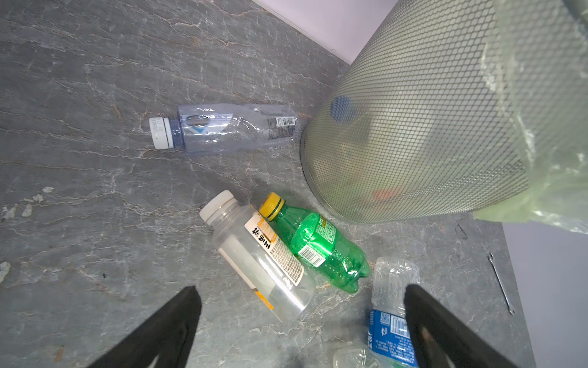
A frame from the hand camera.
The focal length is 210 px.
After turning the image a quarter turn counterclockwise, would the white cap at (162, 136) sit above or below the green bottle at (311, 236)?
Below
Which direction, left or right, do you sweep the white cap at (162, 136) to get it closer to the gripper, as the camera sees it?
Right
